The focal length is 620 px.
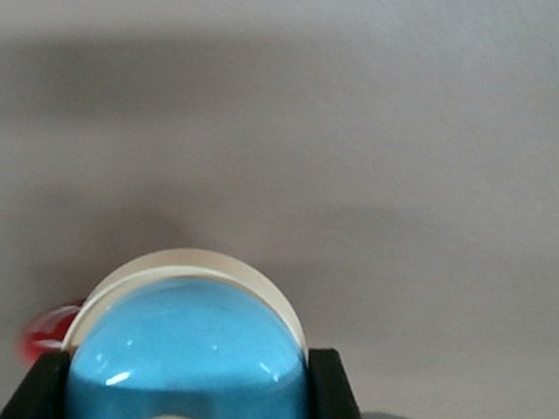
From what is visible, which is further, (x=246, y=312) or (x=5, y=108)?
(x=5, y=108)

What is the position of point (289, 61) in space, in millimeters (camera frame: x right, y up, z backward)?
(3, 50, -208)

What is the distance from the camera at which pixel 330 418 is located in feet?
0.422

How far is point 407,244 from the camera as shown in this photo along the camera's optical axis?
228 millimetres

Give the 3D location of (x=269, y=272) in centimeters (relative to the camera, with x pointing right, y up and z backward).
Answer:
(-0.4, -2.2, -23.0)

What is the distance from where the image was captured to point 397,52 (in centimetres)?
20.7

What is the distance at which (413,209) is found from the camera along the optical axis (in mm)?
224

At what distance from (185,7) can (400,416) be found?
0.170 metres

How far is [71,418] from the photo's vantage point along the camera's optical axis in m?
0.138

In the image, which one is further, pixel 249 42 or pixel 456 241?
pixel 456 241

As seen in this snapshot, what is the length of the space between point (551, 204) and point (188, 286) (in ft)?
0.471

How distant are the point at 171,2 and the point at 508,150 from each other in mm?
125

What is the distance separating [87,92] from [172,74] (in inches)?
1.21

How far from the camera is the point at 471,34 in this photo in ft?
0.676

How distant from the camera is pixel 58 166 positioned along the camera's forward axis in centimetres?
21.7

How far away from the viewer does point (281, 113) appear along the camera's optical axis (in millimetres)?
213

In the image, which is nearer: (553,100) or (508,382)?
(553,100)

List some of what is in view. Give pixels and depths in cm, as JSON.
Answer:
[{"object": "blue bell", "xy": [182, 406], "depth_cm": 12.7}]
